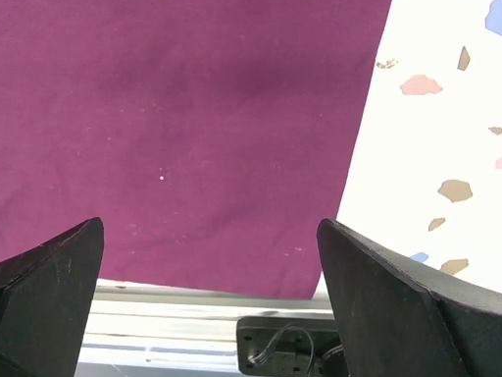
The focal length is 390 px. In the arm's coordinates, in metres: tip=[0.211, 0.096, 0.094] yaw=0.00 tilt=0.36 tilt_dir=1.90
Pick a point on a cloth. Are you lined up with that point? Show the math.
Cloth: pixel (170, 87)
Where the gripper would land: (228, 141)
Gap right in the picture ≈ -0.032 m
Gap up in the picture ≈ 0.030 m
Picture right, in the arm's axes = (cos(yaw), sin(yaw)) = (cos(0.00), sin(0.00)) = (1.000, 0.000)
Picture up, in the arm's axes = (-sin(yaw), cos(yaw)) = (0.000, 1.000)
Move = gap right · picture right + gap up · picture up = -0.032 · (1.000, 0.000) + 0.030 · (0.000, 1.000) = (-0.032, 0.030) m
Goal = tip + move = (0.211, 0.096) + (-0.032, 0.030) = (0.179, 0.126) m
Distance to move = √((-0.032)² + 0.030²) = 0.044 m
Lined up (within 0.02 m)? 0.044 ≥ 0.02, so no
